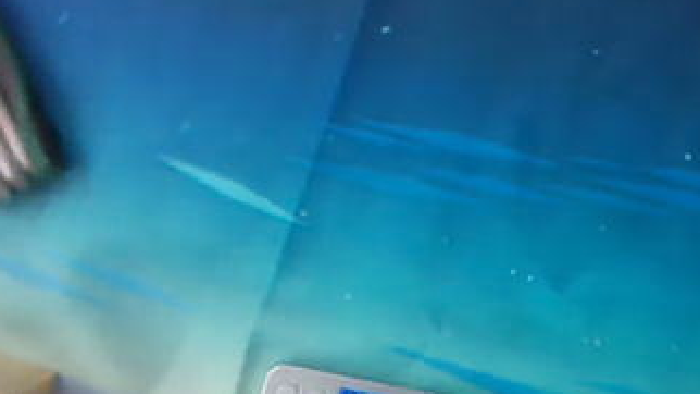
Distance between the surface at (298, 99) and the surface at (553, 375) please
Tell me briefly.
About 164 mm, straight-line.

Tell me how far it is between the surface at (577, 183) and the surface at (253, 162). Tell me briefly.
Just about 141 mm.

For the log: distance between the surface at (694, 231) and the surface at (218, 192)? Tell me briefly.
About 210 mm apart.

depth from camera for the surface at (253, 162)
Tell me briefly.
Approximately 428 mm.

